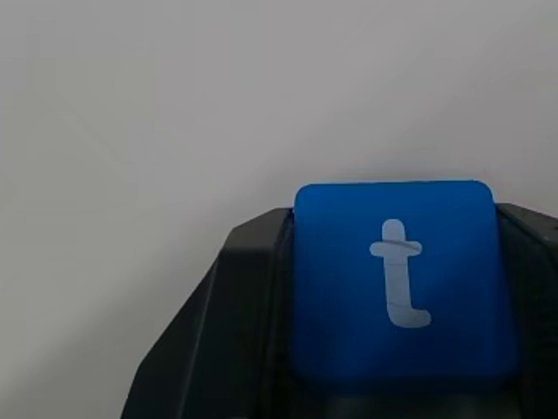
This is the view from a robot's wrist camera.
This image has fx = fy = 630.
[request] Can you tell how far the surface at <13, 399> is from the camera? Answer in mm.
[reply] About 100 mm
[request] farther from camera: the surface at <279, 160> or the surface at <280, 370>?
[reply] The surface at <279, 160>
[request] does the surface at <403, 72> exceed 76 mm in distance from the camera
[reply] Yes
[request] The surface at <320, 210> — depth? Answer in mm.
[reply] About 94 mm
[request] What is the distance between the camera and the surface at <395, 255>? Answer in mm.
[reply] About 90 mm
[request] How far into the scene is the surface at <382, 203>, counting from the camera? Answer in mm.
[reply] About 94 mm
